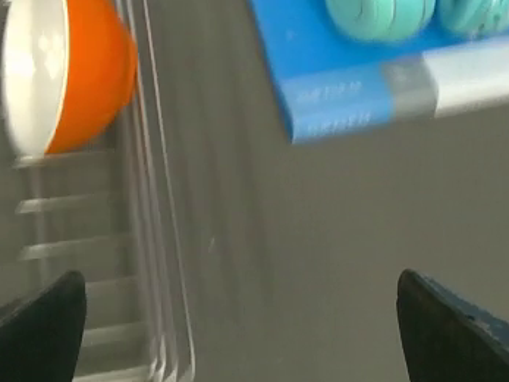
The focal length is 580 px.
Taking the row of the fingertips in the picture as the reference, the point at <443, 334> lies below it.
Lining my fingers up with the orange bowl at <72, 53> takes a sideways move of 3.6 inches left.
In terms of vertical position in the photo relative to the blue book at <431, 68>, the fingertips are further down.
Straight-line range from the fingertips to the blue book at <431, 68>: 14.9 inches.
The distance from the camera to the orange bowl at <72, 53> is 11.9 inches.
